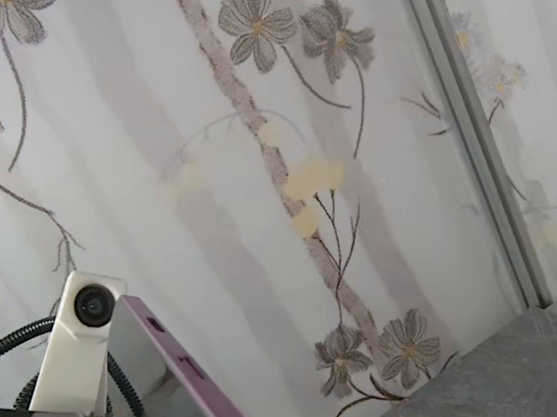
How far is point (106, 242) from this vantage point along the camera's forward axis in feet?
2.250

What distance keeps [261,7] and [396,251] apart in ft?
1.177

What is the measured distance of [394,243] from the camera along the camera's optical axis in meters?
0.815

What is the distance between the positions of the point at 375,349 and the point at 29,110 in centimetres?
55.5

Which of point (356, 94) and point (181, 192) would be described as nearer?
point (181, 192)

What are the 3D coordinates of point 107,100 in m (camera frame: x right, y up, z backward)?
(-0.205, 0.117, -0.673)

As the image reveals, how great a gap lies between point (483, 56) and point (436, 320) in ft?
1.145

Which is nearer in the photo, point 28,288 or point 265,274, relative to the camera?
point 28,288

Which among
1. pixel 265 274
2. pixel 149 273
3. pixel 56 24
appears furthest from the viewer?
pixel 265 274

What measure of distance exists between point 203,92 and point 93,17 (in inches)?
5.85

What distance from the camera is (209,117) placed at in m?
0.715

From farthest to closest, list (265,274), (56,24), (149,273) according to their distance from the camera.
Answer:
(265,274) → (149,273) → (56,24)

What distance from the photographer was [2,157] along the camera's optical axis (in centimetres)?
63.8

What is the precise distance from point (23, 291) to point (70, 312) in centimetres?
43.1

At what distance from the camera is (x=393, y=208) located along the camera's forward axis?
808mm

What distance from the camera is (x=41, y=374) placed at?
274 millimetres

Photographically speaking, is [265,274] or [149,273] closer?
[149,273]

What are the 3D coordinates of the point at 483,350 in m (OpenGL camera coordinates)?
(0.288, -0.194, -0.803)

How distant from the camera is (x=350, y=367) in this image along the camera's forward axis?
0.811m

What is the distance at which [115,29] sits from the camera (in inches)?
26.34

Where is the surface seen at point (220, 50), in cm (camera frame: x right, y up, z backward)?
(-7.4, 17.7, -71.2)

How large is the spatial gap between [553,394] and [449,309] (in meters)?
0.204

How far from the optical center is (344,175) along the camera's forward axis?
781mm
